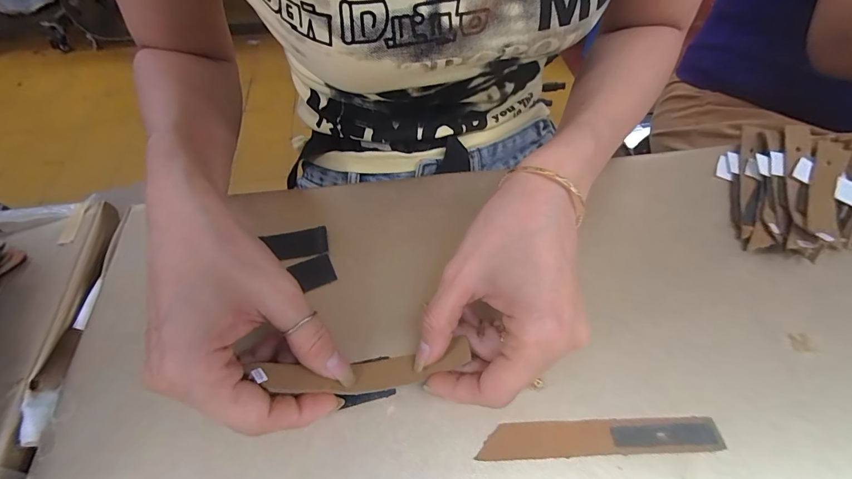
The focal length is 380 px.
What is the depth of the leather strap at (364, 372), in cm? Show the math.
Edges: (260, 385), (472, 356)
Actual size ~ 11.5 cm
Apparent size = sqrt((472 - 260)**2 + (385 - 356)**2) = 214 px
Depth = focal length * actual size / apparent size = 380 * 11.5 / 214 = 20.4 cm
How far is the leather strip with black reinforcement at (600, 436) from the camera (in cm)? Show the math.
Edges: (484, 442), (720, 432)
Actual size ~ 12.4 cm
Apparent size = sqrt((720 - 484)**2 + (442 - 432)**2) = 236 px
Depth = focal length * actual size / apparent size = 380 * 12.4 / 236 = 20.0 cm
